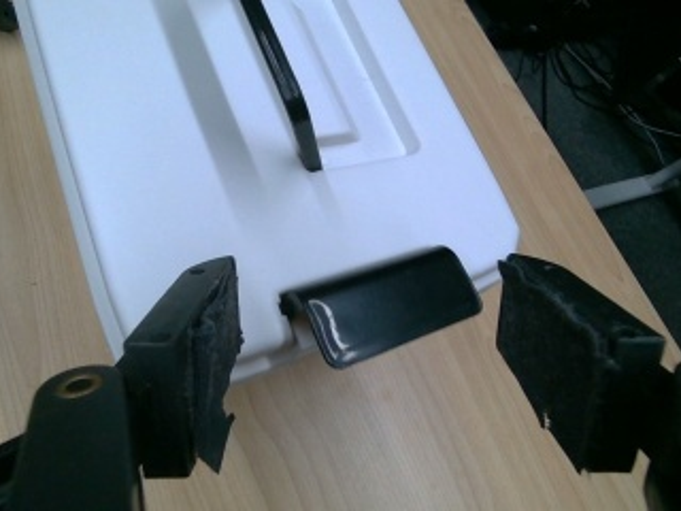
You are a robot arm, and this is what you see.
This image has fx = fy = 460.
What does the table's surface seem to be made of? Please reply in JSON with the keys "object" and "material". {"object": "table surface", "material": "wood or wood-effect laminate"}
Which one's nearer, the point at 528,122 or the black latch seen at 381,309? black latch seen at 381,309
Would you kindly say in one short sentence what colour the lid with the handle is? The lid is white.
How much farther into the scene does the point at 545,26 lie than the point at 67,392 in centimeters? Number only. 145.2
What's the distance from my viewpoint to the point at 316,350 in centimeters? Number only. 17.3
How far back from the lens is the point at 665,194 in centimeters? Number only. 149.5
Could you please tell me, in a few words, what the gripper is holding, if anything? Nothing; its jaws are open.
